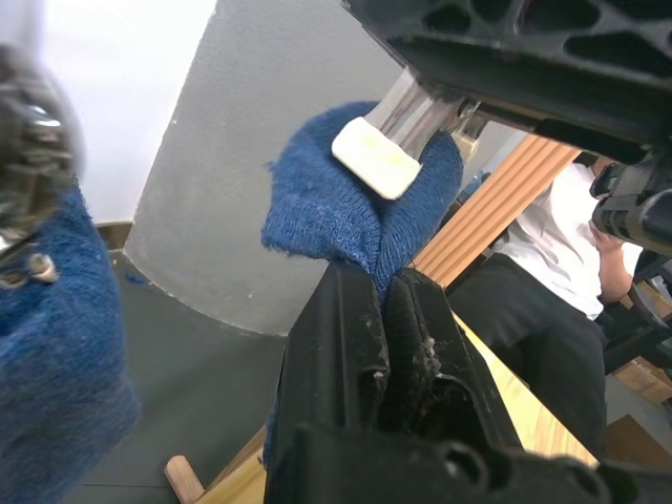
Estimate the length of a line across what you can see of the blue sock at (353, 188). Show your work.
True size ≈ 4.6 cm
Edges: (280, 155), (437, 227)
Size in the image = √((437 - 280)² + (227 - 155)²) = 173 px
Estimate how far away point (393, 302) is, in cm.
8.5
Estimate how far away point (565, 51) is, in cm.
6.5
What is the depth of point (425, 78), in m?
0.089
